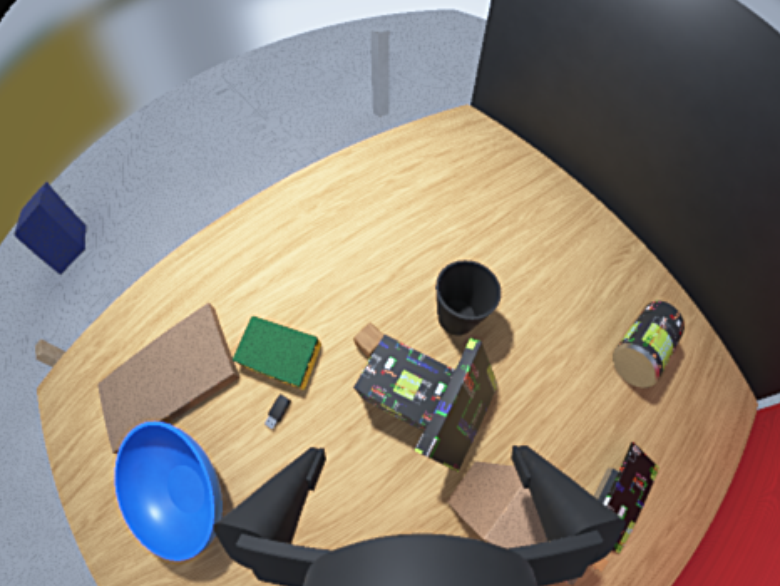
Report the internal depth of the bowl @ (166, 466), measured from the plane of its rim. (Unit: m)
0.06
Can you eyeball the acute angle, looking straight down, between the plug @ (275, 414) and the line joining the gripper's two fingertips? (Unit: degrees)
63
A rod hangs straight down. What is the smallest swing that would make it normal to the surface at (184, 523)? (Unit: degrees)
28
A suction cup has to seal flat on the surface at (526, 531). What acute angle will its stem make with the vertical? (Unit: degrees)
0
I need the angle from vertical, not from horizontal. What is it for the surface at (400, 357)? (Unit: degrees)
90
